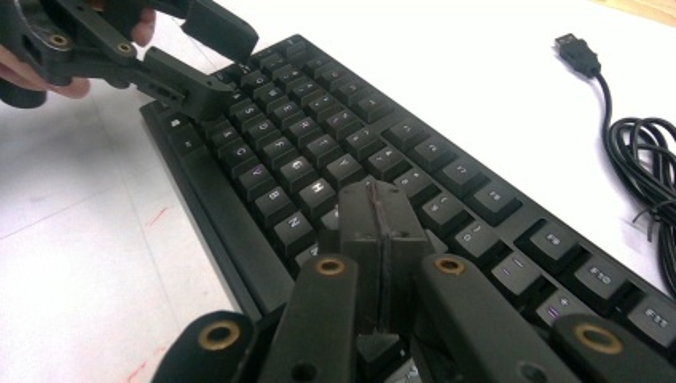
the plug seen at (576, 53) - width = 0.018 meters
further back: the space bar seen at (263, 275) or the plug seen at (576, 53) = the plug
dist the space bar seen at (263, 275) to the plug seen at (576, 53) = 0.254 meters
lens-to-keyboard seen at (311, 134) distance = 0.189 meters
